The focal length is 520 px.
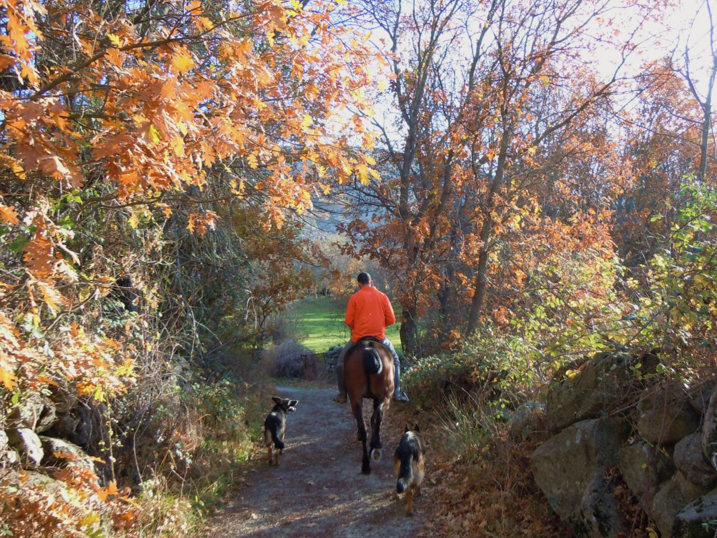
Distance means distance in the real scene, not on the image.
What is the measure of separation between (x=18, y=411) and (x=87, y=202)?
231 centimetres

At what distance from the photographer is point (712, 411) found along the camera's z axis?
12.7 ft

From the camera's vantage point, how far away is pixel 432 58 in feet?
55.3

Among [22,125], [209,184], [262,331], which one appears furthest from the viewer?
[262,331]

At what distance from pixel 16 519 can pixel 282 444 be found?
5.10 metres

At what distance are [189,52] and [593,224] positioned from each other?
16.3 m

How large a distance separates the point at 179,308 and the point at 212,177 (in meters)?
2.64

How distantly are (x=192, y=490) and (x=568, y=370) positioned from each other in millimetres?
5202

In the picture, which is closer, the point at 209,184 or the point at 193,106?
the point at 193,106

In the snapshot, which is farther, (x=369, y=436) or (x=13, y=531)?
(x=369, y=436)

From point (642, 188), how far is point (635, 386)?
844 inches

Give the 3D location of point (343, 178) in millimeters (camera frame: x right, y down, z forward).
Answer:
(-158, -957, 5519)

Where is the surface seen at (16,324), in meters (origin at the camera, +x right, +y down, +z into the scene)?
(-3.57, 0.58, 5.42)

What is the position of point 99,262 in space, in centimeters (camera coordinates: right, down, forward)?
(-353, -8, 706)

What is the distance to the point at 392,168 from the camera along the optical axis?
64.2ft

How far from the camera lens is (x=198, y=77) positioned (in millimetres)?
4762

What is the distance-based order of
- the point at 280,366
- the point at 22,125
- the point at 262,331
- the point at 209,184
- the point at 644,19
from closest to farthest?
the point at 22,125
the point at 209,184
the point at 644,19
the point at 262,331
the point at 280,366

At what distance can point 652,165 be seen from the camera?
21.8 m

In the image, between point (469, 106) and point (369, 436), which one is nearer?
point (369, 436)

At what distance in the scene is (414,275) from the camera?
15.0 metres

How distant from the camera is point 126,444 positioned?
22.9 ft

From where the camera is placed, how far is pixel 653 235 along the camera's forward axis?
6.70 meters

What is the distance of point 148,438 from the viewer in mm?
7106
